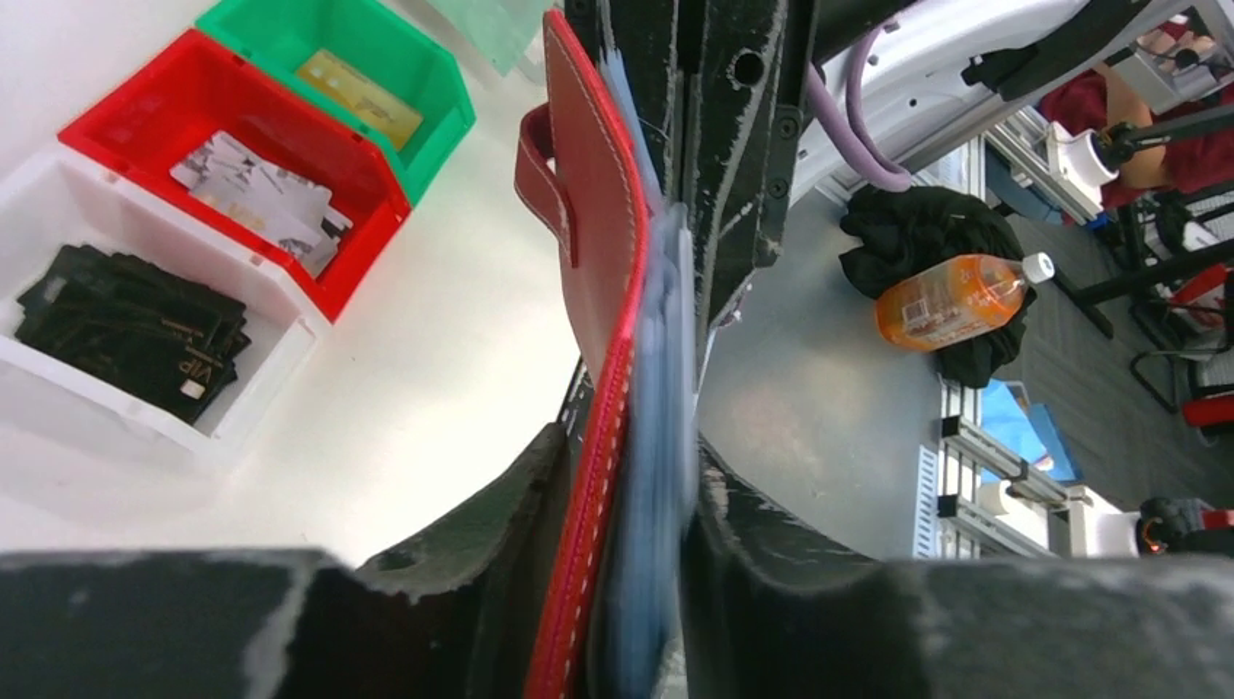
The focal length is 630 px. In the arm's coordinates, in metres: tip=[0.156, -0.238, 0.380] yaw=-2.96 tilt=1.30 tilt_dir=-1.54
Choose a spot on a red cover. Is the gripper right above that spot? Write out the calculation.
Red cover: at (576, 171)
Spot straight below the gripper: (378, 544)
Offset right in the picture ≈ -0.019 m (as if seen from straight overhead; perspective puts the point's pixel right of the landing spot)
Offset up in the picture ≈ 0.059 m
Picture right, in the arm's axes = (cos(yaw), sin(yaw)) = (cos(-2.96), sin(-2.96)) = (-0.984, -0.181)
Picture up, in the arm's axes = (-sin(yaw), cos(yaw)) = (0.181, -0.984)
Move = offset right × picture right + offset up × picture up = -0.019 × (-0.984, -0.181) + 0.059 × (0.181, -0.984) = (0.029, -0.055) m
New position = tip + move = (0.156, -0.238) + (0.029, -0.055) = (0.185, -0.293) m
Distance to move = √(0.029² + (-0.055)²) = 0.062 m
Lined up (within 0.02 m)? 0.062 ≥ 0.02, so no
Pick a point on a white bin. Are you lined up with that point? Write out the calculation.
White bin: at (70, 204)
Spot straight below the gripper: (378, 544)
Offset right in the picture ≈ -0.217 m
Offset up in the picture ≈ 0.193 m
Picture right, in the arm's axes = (cos(yaw), sin(yaw)) = (cos(-2.96), sin(-2.96)) = (-0.984, -0.181)
Picture up, in the arm's axes = (-sin(yaw), cos(yaw)) = (0.181, -0.984)
Move = offset right × picture right + offset up × picture up = -0.217 × (-0.984, -0.181) + 0.193 × (0.181, -0.984) = (0.248, -0.151) m
New position = tip + move = (0.156, -0.238) + (0.248, -0.151) = (0.404, -0.389) m
Distance to move = √(0.248² + (-0.151)²) = 0.290 m
Lined up (within 0.02 m)? 0.290 ≥ 0.02, so no
